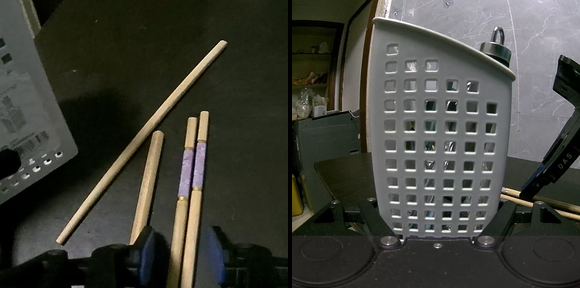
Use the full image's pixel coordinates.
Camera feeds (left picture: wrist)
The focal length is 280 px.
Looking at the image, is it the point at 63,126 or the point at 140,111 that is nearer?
the point at 63,126

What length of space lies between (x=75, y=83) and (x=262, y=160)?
18.1cm

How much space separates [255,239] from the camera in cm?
16.3

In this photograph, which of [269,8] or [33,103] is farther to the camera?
[269,8]

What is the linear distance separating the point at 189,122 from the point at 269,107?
7.4 cm

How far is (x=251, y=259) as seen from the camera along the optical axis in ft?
0.260

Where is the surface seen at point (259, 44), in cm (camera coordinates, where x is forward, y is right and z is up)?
(27.8, 12.3, 11.2)

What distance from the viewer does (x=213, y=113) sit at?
22.6 cm

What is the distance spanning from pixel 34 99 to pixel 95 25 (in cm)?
21.4

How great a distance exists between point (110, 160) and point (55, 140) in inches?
1.82

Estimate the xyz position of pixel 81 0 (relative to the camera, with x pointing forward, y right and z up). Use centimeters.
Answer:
(38.0, -9.9, 21.6)

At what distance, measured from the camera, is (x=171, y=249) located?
0.164m

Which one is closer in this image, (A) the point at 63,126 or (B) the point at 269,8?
(A) the point at 63,126

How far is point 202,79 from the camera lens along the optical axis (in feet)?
0.820

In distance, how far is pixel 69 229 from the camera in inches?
6.91

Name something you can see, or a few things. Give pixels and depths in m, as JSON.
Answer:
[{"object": "plain short chopstick", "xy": [149, 185], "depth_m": 0.188}, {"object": "longer stick", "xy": [140, 137], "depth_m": 0.212}]

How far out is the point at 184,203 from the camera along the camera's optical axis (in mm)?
179

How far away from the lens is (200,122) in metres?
0.215
